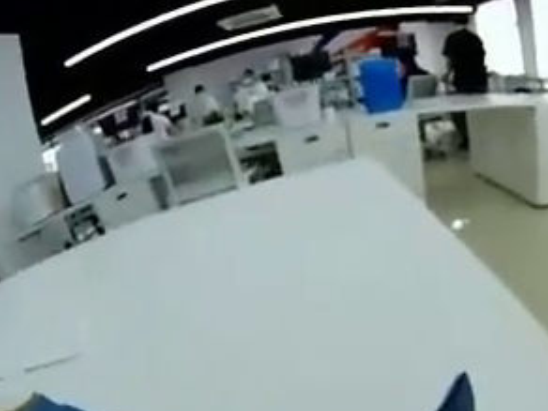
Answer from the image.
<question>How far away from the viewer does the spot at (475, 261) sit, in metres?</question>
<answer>0.349 metres.</answer>
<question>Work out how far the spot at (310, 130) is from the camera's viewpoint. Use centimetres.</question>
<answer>222.6 centimetres.</answer>
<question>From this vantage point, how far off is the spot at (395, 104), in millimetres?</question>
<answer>2333 millimetres.</answer>
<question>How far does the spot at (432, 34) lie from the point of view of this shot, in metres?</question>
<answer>5.739 metres.</answer>
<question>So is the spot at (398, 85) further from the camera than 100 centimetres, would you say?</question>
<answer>Yes.</answer>
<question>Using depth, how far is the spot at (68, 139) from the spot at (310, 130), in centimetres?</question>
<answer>152.8 centimetres.</answer>
